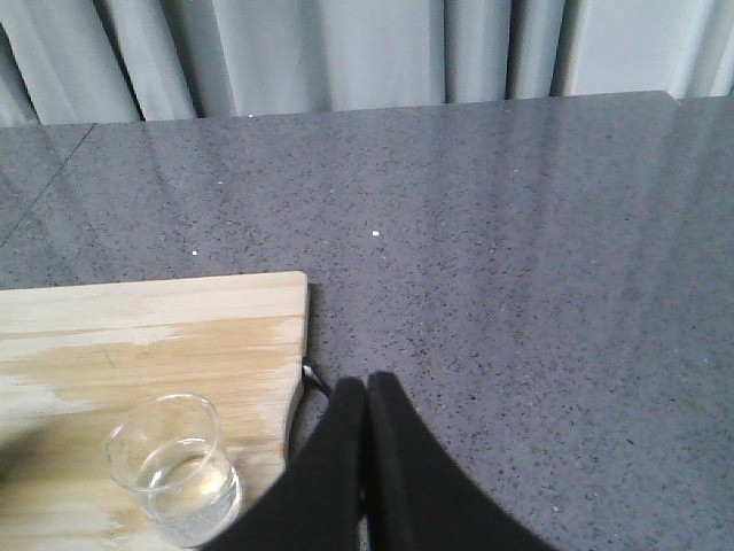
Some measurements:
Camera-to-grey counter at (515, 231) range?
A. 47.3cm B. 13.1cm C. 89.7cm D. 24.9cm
A
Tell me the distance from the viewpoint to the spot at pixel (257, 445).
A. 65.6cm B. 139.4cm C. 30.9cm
C
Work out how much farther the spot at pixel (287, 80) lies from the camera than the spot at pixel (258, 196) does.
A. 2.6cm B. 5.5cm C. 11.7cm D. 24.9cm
C
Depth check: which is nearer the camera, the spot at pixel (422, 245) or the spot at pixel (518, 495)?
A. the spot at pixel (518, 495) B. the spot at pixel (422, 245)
A
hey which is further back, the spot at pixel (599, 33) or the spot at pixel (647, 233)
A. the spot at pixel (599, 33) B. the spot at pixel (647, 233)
A
